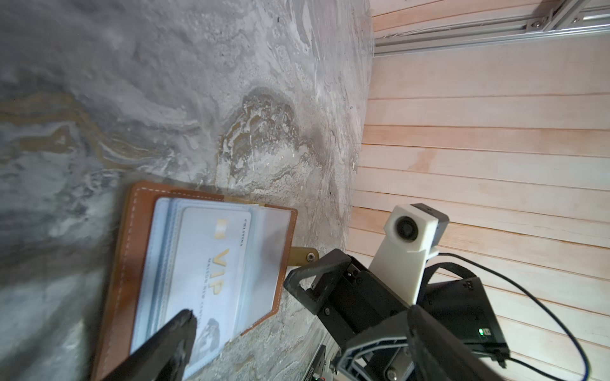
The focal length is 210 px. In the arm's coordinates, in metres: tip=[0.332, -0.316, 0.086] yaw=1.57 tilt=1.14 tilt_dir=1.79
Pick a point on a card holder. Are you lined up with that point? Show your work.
Card holder: at (118, 250)
Going straight down, the gripper lands at: (193, 280)
Error right in the image ≈ -0.027 m
Error up in the image ≈ 0.030 m
Image right, in the arm's axes = (cos(yaw), sin(yaw)) = (cos(1.57), sin(1.57)) = (0.001, 1.000)
Image up, in the arm's axes = (-sin(yaw), cos(yaw)) = (-1.000, 0.001)
Move = error right · image right + error up · image up = -0.027 · (0.001, 1.000) + 0.030 · (-1.000, 0.001) = (-0.030, -0.027) m
Target = tip + move = (0.332, -0.316) + (-0.030, -0.027) = (0.302, -0.343) m
Length of the move = √((-0.030)² + (-0.027)²) = 0.040 m
Lined up (within 0.02 m)? 0.040 ≥ 0.02, so no
